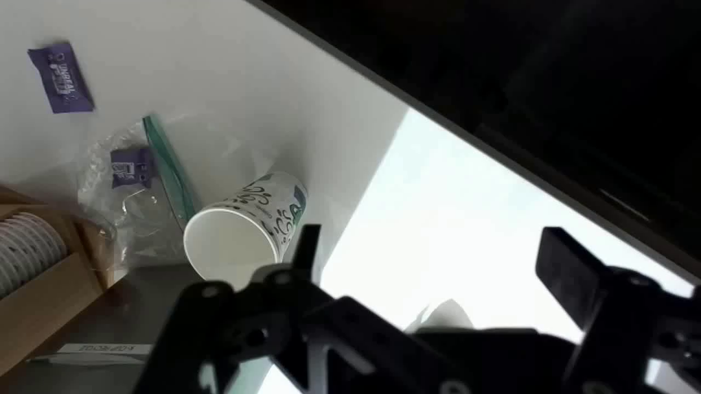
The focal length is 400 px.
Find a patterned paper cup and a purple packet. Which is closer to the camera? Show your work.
Patterned paper cup: at (239, 231), depth: about 37.3 cm
Purple packet: at (55, 61), depth: about 43.5 cm
Comparison: 37.3 < 43.5
Answer: patterned paper cup
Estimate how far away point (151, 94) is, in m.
0.44
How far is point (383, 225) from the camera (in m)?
0.45
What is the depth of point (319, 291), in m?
0.11
